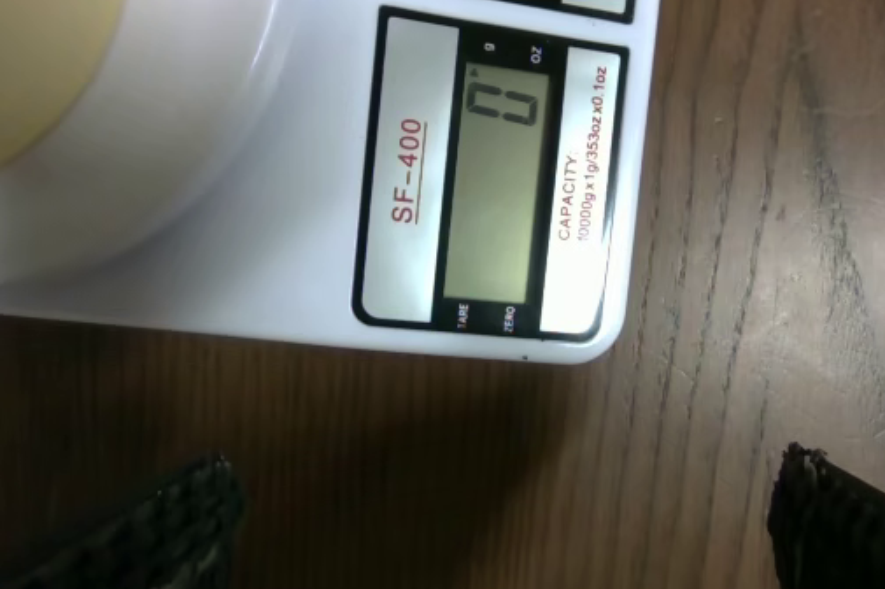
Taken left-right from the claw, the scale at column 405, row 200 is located 0.023 m to the left.
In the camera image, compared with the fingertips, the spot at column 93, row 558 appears lower.
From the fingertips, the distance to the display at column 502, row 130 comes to 0.076 m.
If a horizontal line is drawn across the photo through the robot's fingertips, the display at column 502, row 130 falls above it.
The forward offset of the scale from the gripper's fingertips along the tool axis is 0.049 m.
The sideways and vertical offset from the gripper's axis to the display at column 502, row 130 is 0.002 m to the left and 0.048 m up.
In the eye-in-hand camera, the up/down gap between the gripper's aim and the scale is 0.034 m up.
